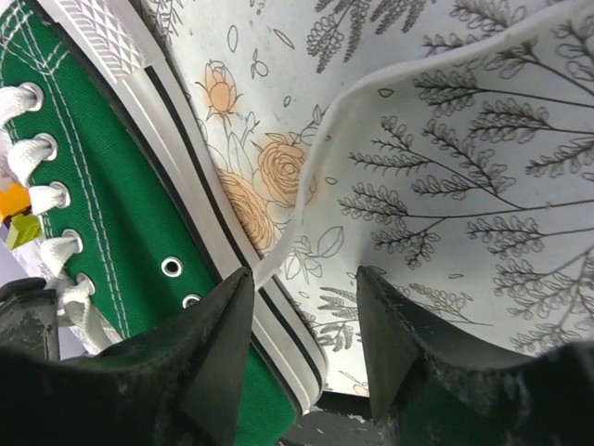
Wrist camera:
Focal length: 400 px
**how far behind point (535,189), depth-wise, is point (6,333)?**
0.047 meters

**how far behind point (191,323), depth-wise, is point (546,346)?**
0.026 meters

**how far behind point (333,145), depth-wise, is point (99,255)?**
0.021 meters

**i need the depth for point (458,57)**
0.093 meters

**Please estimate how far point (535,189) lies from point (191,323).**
0.089 meters

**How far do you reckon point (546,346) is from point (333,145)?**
0.089 meters

